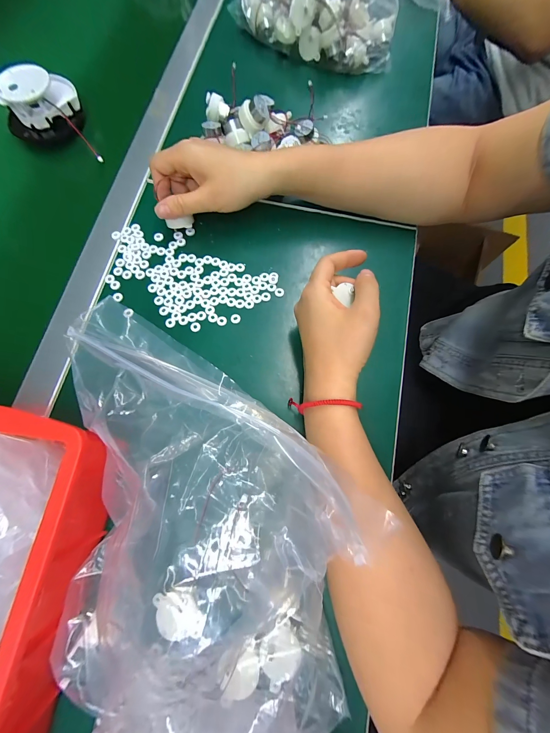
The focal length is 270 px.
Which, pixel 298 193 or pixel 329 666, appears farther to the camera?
pixel 298 193

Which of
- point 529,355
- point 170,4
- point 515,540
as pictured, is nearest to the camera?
point 515,540

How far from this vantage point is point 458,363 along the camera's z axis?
350 mm

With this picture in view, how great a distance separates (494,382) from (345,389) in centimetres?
15.9

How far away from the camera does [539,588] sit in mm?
159

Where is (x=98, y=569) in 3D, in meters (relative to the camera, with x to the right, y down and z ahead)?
(-0.139, 0.159, 0.214)

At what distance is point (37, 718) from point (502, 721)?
1.003ft

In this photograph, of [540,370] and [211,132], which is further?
[211,132]

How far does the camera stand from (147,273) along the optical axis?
12.51 inches

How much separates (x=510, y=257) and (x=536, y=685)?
2.997 ft

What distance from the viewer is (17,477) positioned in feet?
0.678

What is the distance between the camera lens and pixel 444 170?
278 millimetres

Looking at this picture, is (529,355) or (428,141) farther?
(428,141)

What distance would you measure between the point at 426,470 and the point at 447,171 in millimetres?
325

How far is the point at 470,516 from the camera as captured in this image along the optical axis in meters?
0.228

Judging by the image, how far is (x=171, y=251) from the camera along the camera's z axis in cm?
32.6

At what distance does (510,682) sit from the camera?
0.490 feet

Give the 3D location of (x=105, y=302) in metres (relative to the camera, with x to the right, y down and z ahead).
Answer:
(-0.129, -0.049, 0.207)

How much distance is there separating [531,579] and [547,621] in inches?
0.84

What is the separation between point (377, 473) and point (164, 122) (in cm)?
52.0

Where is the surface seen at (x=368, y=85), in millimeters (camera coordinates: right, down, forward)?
(139, -419, 406)

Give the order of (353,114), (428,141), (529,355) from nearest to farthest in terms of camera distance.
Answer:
(529,355) < (428,141) < (353,114)

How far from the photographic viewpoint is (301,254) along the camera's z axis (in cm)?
32.7
